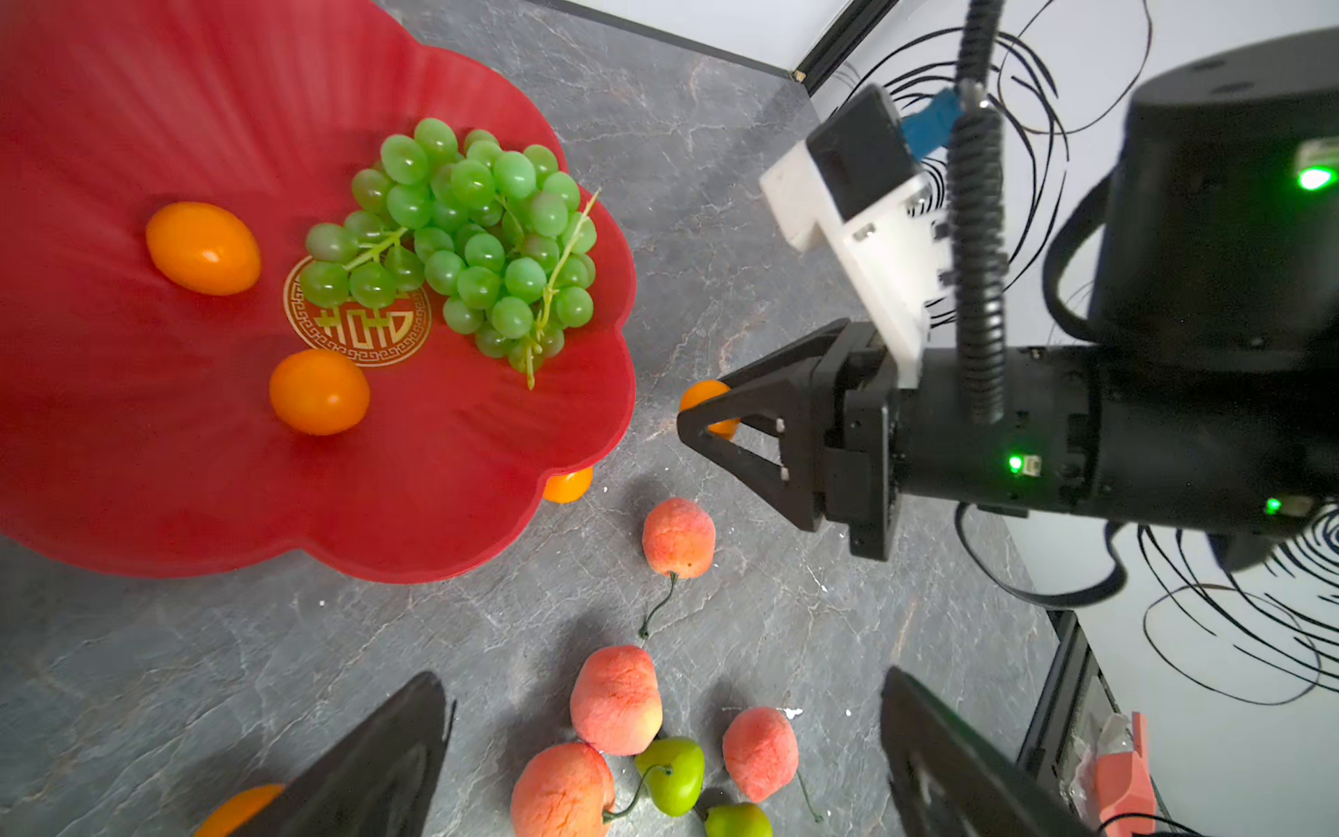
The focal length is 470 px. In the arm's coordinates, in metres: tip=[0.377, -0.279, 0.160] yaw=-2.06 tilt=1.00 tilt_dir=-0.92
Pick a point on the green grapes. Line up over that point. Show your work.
Green grapes: at (464, 240)
Where the gripper would land: (475, 666)
Gap right in the picture ≈ -0.040 m
Gap up in the picture ≈ 0.180 m
Picture right, in the arm's axes = (cos(yaw), sin(yaw)) = (cos(-2.06), sin(-2.06)) = (-0.470, -0.883)
Picture up, in the arm's axes = (-sin(yaw), cos(yaw)) = (0.883, -0.470)
Move = gap right * picture right + gap up * picture up = -0.040 * (-0.470, -0.883) + 0.180 * (0.883, -0.470) = (0.178, -0.049) m
Goal = tip + move = (0.377, -0.279) + (0.178, -0.049) = (0.555, -0.328) m
Distance to move = sqrt(0.178^2 + (-0.049)^2) = 0.185 m
Already lined up (within 0.02 m)? 0.185 >= 0.02, so no
